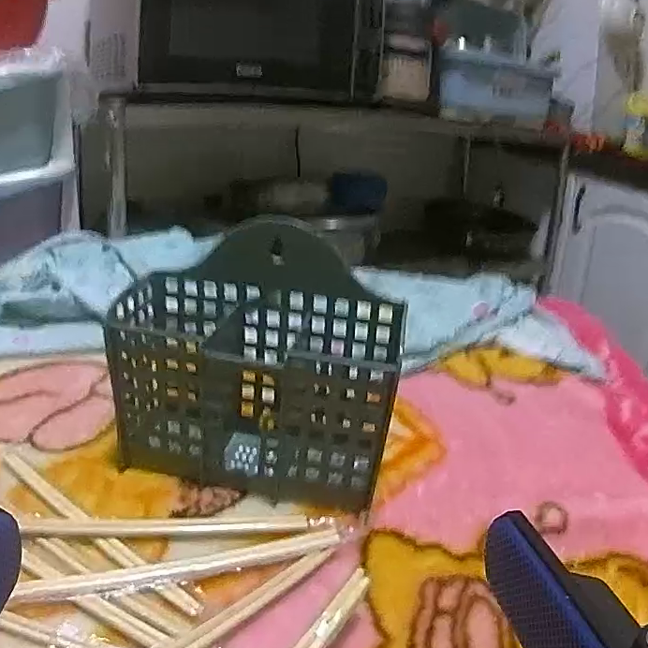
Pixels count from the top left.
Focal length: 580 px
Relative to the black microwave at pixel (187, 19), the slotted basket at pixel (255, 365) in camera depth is closer.
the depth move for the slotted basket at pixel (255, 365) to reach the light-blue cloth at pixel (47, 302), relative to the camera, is farther
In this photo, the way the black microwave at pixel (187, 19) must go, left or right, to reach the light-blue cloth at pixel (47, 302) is left.
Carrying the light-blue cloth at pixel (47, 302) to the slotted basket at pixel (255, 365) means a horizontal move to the right in the frame.
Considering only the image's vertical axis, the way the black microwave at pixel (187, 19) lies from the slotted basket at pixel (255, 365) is up.
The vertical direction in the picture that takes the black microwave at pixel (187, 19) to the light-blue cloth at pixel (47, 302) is down.
